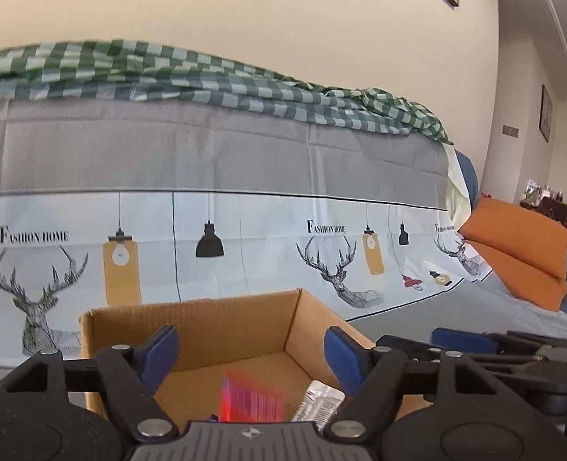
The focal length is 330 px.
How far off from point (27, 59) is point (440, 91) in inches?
59.75

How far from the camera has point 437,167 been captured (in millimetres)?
1143

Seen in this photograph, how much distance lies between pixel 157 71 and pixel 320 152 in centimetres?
42.1

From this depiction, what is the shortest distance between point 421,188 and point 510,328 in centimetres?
55.9

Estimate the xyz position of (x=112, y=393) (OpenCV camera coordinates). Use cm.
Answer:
(-4.1, 4.0, 6.5)

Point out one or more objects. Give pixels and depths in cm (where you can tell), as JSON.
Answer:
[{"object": "brown cardboard box", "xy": [217, 324], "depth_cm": 38.2}, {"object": "red snack packet", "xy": [251, 402]}]

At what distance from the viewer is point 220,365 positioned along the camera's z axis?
1.338ft

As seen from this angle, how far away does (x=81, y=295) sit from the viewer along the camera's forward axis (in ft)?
1.521

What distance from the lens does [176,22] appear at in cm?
66.0

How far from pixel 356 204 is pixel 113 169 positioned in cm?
59.6

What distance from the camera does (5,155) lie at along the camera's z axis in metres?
0.396

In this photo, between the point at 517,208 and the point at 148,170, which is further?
the point at 517,208

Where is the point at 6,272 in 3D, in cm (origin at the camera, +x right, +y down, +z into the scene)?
(-45.2, 6.0, 39.4)

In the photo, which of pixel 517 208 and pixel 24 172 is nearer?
pixel 24 172

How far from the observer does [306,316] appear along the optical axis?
1.419ft

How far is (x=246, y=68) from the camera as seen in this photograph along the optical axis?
0.774 m

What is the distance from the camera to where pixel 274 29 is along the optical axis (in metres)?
0.804

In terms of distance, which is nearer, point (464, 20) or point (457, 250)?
point (457, 250)
